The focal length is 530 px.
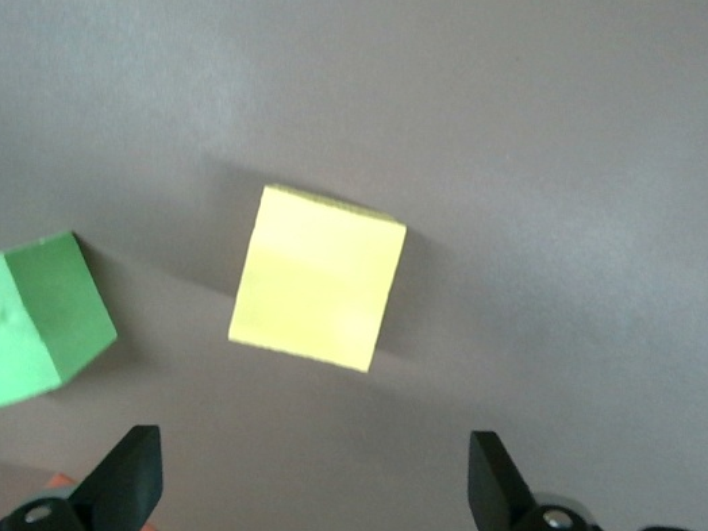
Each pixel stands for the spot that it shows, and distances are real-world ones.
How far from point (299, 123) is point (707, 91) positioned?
0.209 metres

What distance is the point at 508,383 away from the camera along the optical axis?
0.291 meters

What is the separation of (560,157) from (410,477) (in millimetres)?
193

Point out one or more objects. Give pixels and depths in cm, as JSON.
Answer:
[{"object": "yellow block", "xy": [318, 279], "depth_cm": 21.2}, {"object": "green block", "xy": [7, 329], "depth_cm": 21.0}]

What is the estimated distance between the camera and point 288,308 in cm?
21.3

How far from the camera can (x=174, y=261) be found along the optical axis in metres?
0.268

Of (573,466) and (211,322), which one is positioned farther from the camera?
(573,466)

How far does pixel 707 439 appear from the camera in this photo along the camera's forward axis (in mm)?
304

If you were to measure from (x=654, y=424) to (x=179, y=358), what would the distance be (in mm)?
270

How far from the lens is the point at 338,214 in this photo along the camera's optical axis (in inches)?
8.21

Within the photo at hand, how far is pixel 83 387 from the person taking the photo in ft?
0.911

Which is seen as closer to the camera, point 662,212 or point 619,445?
point 662,212

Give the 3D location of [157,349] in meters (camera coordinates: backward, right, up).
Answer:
(-0.276, -0.104, -0.044)

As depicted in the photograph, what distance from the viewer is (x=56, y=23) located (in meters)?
0.243

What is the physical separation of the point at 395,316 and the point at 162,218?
0.130 metres

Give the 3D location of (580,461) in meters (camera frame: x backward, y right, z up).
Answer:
(-0.302, 0.130, -0.113)

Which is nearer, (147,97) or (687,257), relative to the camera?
(147,97)

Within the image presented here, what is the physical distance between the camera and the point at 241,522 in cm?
29.7
